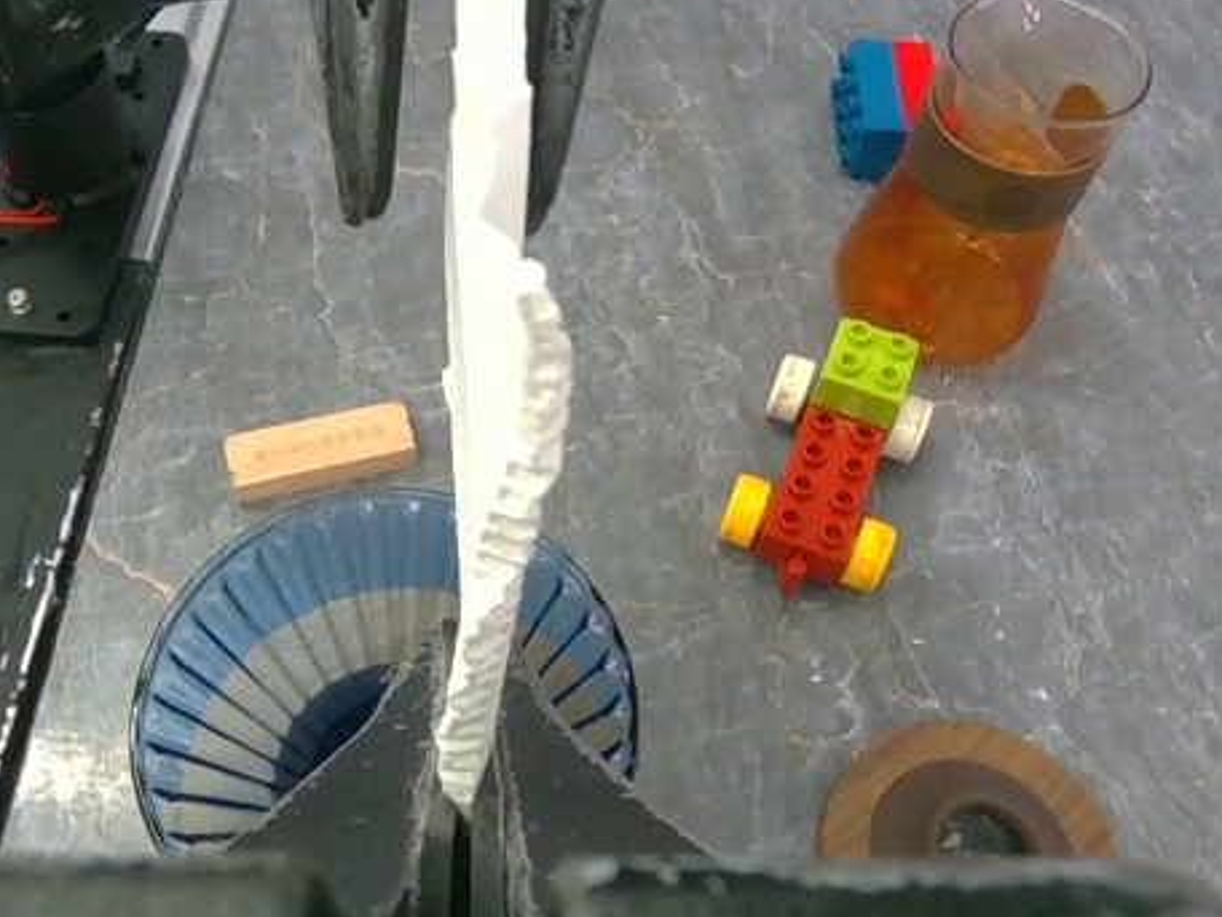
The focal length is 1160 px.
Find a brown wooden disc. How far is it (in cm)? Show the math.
Location: (966, 797)
Edge pixels: (831, 790), (1083, 787)
Size in the image = sqrt((1083 - 831)^2 + (790 - 787)^2) = 252 px
Physical size: about 8.7 cm
Distance from the camera = focal length * physical size / size in the image = 1160 * 8.7 / 252 = 40.0 cm
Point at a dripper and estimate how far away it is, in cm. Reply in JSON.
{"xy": [288, 650], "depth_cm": 24.5}
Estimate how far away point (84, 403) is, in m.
0.491
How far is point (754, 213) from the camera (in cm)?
54.8
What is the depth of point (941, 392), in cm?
49.7
